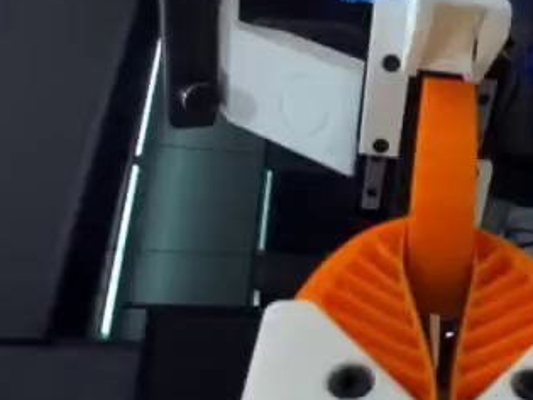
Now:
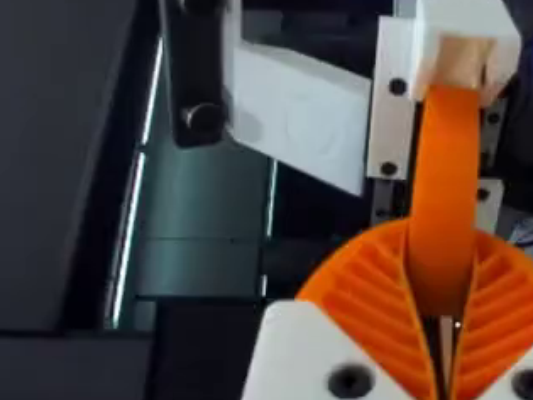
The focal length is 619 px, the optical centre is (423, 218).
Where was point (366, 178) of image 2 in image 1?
[358, 156]
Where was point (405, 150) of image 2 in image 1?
[398, 125]
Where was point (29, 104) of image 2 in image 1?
[24, 111]
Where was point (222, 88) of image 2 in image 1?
[218, 69]
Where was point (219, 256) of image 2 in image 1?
[211, 268]
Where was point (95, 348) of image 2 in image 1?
[84, 357]
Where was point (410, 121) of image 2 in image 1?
[403, 96]
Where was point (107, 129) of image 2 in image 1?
[102, 137]
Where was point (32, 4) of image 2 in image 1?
[31, 12]
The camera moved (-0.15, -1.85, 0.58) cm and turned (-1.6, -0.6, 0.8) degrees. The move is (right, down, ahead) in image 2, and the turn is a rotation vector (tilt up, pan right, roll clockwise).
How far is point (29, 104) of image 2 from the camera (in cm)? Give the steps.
In image 1: (24, 111)
Lens distortion: small
With the camera's turn undone = (24, 111) rotated by (1.6, 0.6, -0.8) degrees = (30, 99)
Shift in y = 99 - 104 = -5 px, too small to triangulate
Estimated depth ≈ 256.2 cm
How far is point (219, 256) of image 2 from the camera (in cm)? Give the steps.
In image 1: (211, 268)
Lens distortion: small
With the camera's turn undone = (211, 268) rotated by (1.6, 0.6, -0.8) degrees = (219, 253)
Shift in y = 253 - 256 = -3 px, too small to triangulate
Estimated depth ≈ 378.2 cm
